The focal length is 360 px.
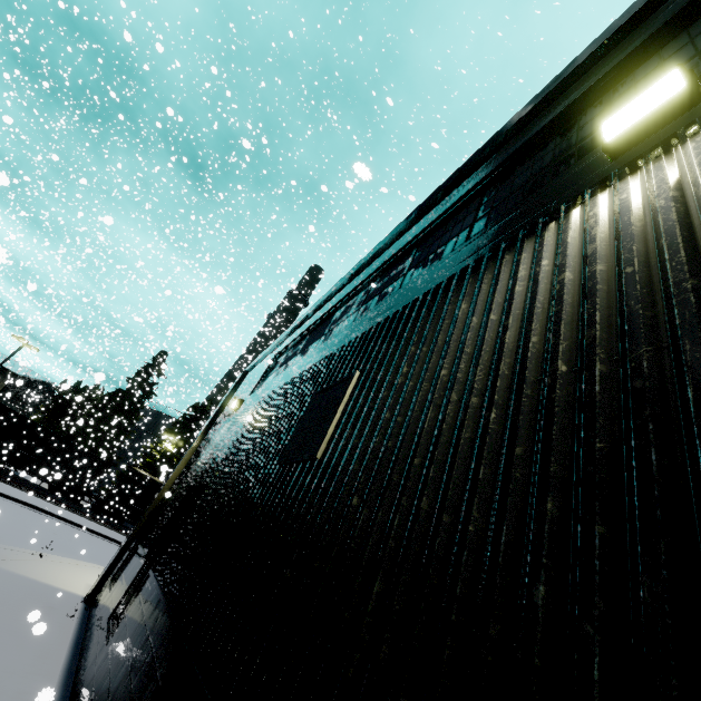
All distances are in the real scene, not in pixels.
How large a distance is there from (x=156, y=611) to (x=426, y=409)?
4464 millimetres

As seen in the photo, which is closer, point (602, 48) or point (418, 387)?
point (418, 387)

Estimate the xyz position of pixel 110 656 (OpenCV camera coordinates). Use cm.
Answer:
(-316, 405, 471)

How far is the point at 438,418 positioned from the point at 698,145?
6.34 ft

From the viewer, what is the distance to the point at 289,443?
13.4 feet

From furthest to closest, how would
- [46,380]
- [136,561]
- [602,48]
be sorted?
[46,380] > [136,561] > [602,48]

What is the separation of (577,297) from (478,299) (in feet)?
2.82

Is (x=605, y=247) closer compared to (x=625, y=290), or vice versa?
(x=625, y=290)

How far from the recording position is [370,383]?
131 inches

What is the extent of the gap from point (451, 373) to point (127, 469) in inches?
1750

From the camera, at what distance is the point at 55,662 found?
5859 mm

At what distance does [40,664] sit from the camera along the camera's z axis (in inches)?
220

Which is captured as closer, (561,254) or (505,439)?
(505,439)

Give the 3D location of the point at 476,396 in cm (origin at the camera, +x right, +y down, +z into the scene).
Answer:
(71, 26, 200)

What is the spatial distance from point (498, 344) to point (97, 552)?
2435cm

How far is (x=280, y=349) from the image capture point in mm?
10217

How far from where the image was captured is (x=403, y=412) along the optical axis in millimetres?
2518

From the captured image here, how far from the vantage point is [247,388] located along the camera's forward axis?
1069 centimetres

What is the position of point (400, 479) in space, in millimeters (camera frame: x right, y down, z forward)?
(294, 756, 2083)

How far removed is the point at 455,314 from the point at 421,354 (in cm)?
41

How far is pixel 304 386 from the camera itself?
528 cm

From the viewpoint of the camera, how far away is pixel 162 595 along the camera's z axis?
4352 millimetres

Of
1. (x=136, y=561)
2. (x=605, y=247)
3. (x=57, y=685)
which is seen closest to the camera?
(x=605, y=247)
